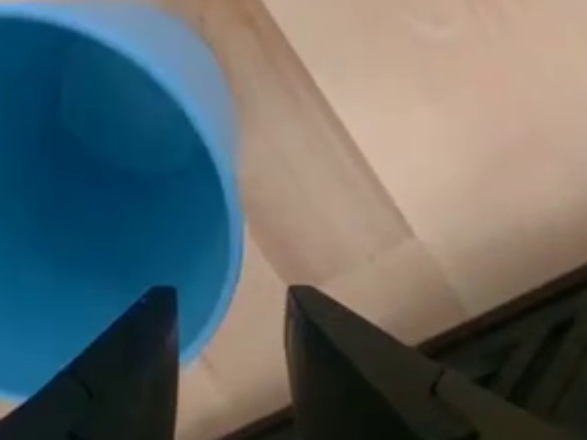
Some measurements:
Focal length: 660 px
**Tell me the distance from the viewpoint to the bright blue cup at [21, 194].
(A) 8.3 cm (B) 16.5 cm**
B

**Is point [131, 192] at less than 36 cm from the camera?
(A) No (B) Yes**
B

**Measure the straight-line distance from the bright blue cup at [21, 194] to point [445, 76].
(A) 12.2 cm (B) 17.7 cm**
A

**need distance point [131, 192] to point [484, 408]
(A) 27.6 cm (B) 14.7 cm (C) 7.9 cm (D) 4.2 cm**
B

